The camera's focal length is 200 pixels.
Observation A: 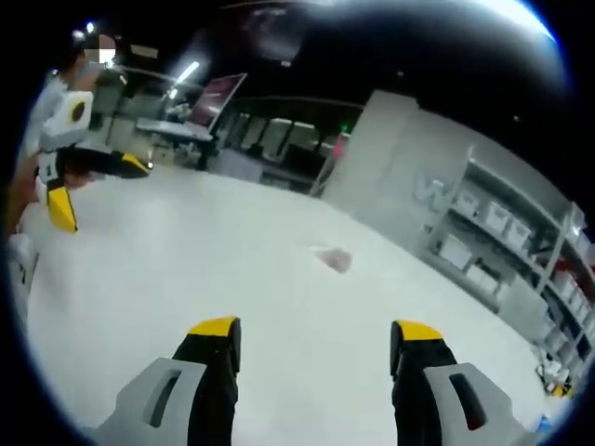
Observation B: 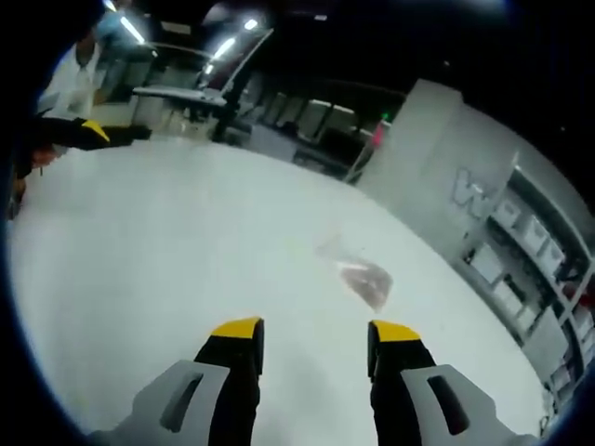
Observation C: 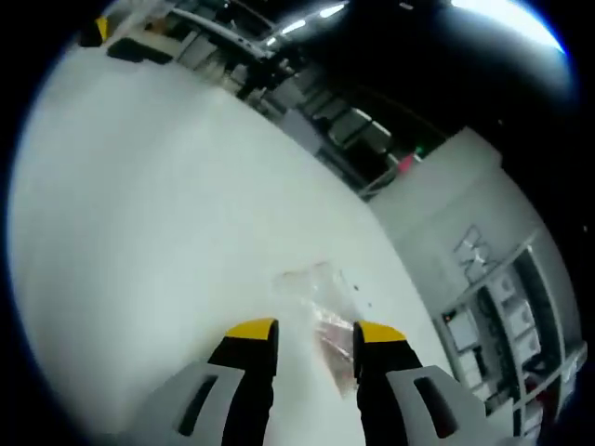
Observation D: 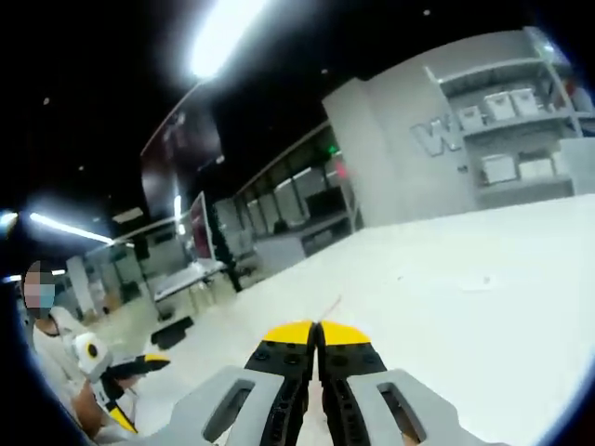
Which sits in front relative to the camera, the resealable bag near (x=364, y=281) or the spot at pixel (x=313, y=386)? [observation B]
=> Pretty sure it's the spot at pixel (x=313, y=386).
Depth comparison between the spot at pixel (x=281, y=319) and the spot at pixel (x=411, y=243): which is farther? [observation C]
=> The more distant is the spot at pixel (x=411, y=243).
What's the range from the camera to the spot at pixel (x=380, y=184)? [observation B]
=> Roughly 249 centimeters.
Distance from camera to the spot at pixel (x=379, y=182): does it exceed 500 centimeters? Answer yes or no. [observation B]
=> No.
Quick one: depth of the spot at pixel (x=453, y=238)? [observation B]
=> 204 centimeters, roughly.
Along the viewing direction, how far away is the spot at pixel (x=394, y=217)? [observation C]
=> I'd say 235 centimeters.
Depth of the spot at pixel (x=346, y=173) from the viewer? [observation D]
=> Maybe 275 centimeters.
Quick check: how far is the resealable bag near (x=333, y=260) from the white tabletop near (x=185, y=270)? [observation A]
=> About 29 centimeters apart.
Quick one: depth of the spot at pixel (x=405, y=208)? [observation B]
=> About 245 centimeters.
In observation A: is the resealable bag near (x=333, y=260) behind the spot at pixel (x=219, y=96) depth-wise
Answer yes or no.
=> No.
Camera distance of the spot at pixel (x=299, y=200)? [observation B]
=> Approximately 43 centimeters.
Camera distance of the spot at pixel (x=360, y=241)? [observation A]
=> Depth: 70 centimeters.
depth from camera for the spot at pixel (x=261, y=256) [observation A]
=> About 32 centimeters.
